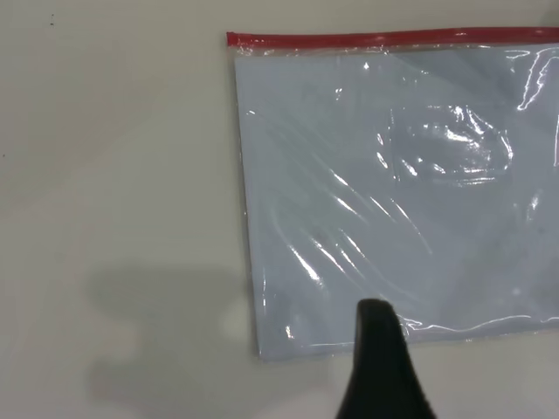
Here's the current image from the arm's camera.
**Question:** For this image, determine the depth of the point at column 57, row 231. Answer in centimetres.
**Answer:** About 36.1cm.

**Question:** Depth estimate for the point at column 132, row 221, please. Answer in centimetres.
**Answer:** About 37.1cm.

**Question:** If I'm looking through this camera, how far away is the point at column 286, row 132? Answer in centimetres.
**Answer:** About 39.8cm.

